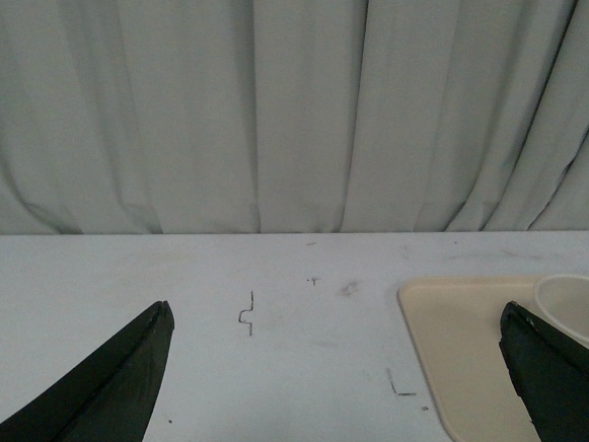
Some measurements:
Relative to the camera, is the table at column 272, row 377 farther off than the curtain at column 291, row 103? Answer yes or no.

No

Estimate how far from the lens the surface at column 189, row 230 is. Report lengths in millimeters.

About 599 mm.

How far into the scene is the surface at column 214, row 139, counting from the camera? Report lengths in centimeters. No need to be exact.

50 cm, roughly.

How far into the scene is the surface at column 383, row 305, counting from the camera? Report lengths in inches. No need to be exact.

I'd say 19 in.

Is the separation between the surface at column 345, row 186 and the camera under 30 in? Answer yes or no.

Yes

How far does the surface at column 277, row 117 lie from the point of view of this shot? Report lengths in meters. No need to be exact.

About 0.48 m from the camera.

